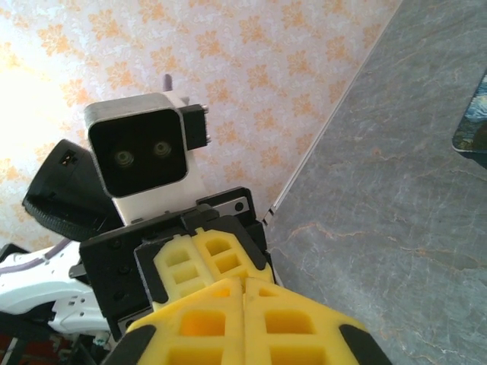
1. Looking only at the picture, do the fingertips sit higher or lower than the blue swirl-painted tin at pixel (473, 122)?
Lower
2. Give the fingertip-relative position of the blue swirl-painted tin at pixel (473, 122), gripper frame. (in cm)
Right by 20.0 cm / up by 0.4 cm / forward by 18.7 cm
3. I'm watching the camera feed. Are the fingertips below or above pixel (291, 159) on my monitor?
Below
